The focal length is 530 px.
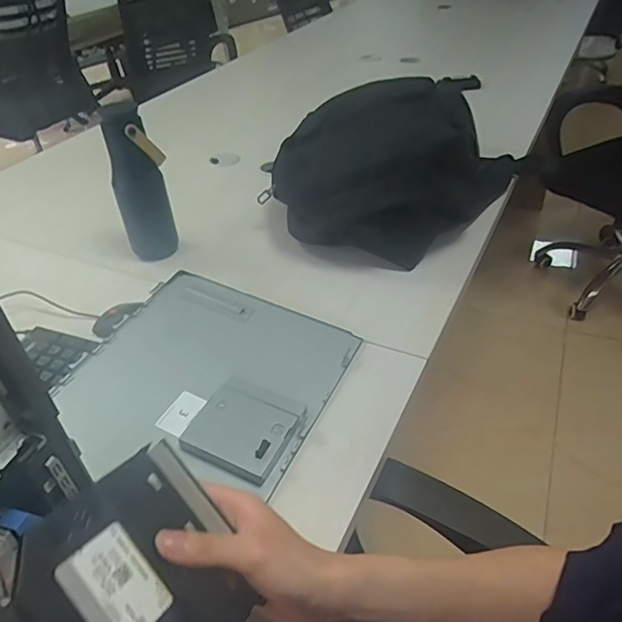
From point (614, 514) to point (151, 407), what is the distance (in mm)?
1281

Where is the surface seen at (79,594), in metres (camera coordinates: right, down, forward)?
(-0.137, 0.168, 0.313)

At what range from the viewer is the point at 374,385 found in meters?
0.585

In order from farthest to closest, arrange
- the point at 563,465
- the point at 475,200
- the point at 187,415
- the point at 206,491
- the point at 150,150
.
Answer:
the point at 563,465
the point at 475,200
the point at 150,150
the point at 187,415
the point at 206,491

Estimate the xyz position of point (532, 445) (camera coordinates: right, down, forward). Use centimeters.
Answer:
(62.2, 37.9, 148.6)

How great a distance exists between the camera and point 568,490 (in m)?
1.393

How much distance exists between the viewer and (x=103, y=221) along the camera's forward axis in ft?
2.732

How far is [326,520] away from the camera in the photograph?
0.494m

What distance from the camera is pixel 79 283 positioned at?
31.93 inches

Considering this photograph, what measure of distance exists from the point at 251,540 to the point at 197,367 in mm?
290

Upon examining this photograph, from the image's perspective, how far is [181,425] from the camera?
21.19 inches

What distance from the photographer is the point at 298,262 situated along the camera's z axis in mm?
790

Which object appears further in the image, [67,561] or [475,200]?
[475,200]

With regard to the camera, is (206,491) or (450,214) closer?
(206,491)

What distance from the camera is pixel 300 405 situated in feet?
1.810

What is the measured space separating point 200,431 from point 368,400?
0.181m

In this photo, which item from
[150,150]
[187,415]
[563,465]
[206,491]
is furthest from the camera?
[563,465]

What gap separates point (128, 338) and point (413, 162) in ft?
1.372

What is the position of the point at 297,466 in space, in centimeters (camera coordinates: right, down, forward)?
(-1.3, 15.1, 51.2)

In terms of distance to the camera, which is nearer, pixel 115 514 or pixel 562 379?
pixel 115 514

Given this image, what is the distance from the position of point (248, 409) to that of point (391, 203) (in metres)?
0.340

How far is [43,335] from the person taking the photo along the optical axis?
0.648m

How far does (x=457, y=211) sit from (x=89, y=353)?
0.539m
